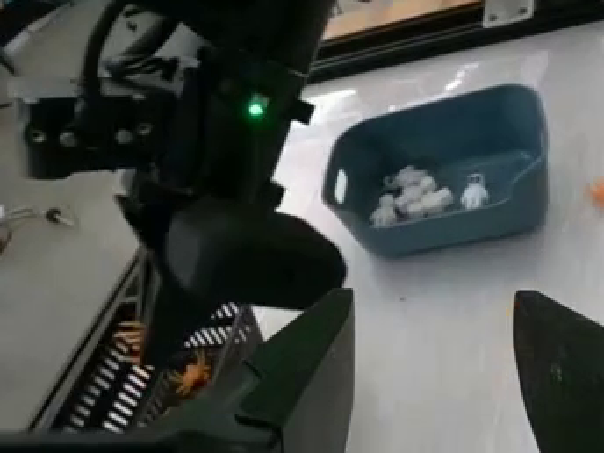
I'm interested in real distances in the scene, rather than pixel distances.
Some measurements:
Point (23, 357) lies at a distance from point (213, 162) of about 206.5 cm.
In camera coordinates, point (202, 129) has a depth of 23.9 cm.
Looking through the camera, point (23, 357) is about 205.4 cm away.
